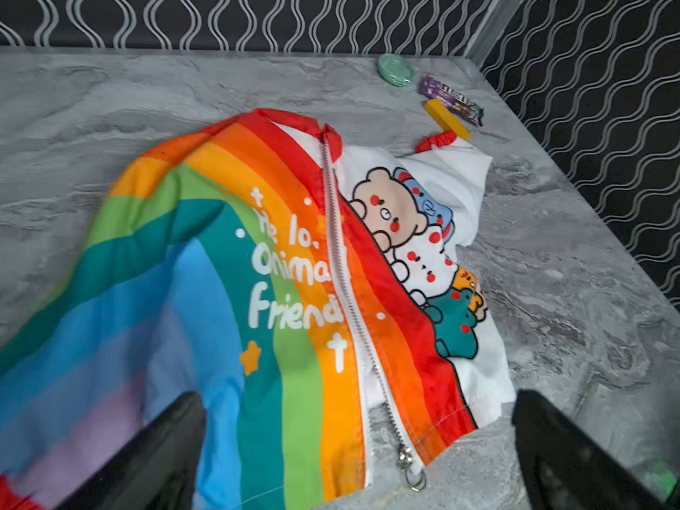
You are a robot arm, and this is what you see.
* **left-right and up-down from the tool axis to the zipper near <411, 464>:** right: 4.5 cm; down: 24.3 cm
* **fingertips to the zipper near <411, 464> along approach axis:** 12.6 cm
